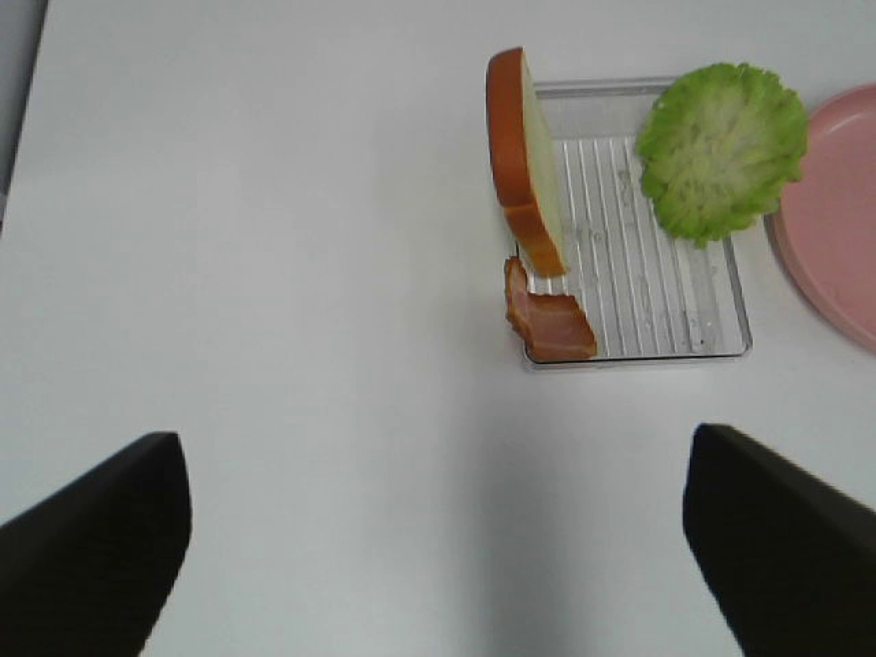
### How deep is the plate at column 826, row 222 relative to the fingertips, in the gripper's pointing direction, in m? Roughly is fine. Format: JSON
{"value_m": 0.35}

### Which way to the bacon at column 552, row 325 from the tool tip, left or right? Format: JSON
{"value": "right"}

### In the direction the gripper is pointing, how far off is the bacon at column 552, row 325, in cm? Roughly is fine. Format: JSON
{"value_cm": 30}

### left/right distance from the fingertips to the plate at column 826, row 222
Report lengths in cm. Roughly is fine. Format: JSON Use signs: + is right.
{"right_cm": 27}

